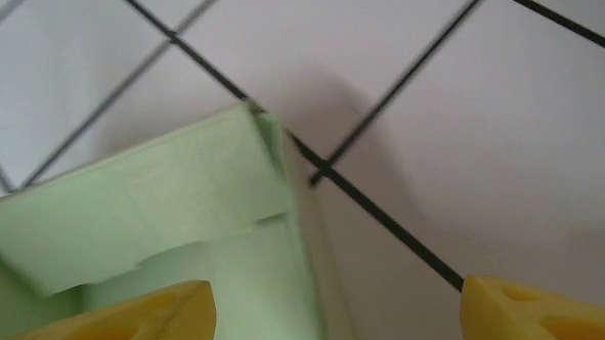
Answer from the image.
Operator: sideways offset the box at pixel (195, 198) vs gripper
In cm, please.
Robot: 4.5 centimeters left.
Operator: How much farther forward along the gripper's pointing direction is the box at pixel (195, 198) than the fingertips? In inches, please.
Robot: 1.7 inches in the pointing direction.
